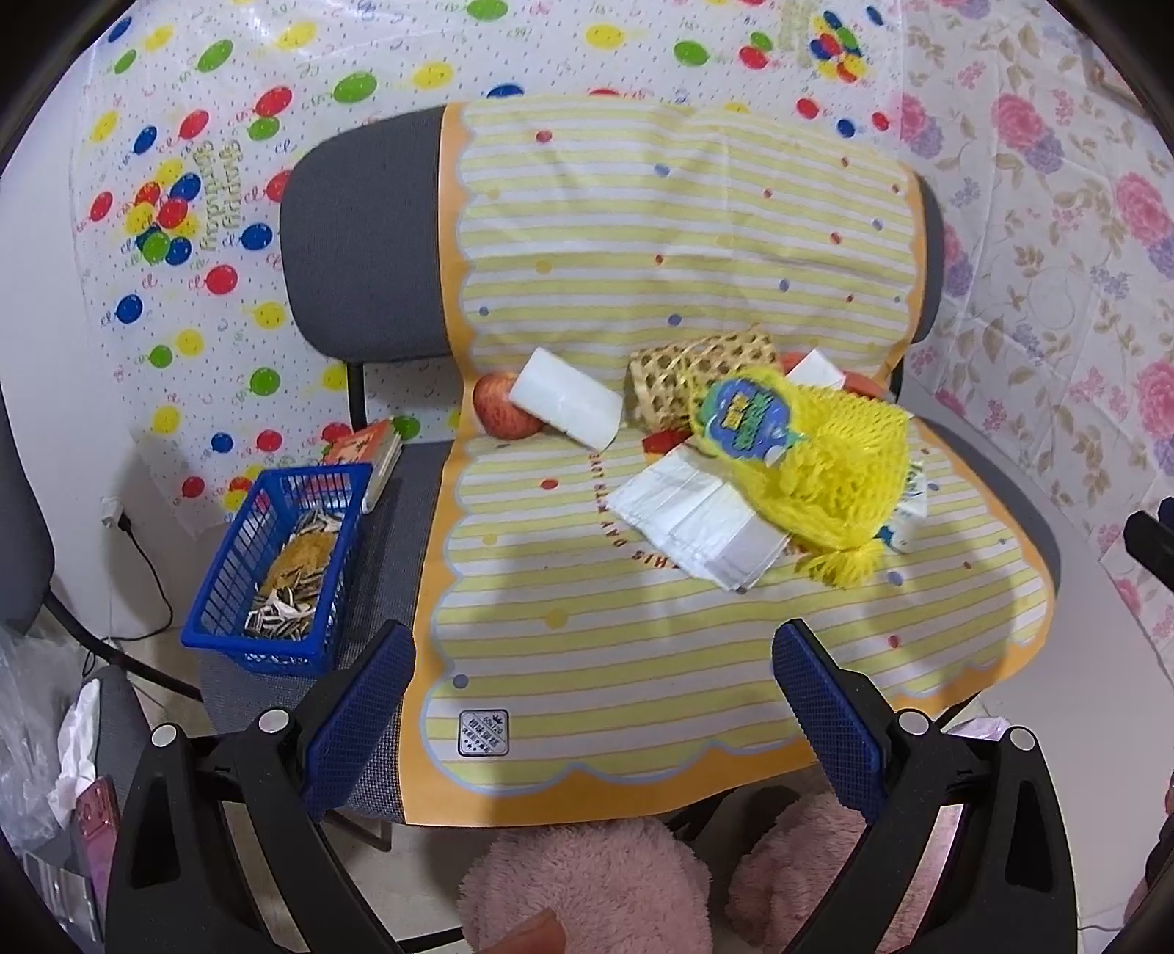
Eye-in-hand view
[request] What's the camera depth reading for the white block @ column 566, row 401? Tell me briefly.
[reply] Estimated at 393 mm.
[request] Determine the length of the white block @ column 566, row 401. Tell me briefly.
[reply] Approximately 104 mm.
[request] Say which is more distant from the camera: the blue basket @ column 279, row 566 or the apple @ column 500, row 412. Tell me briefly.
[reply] Farther: the apple
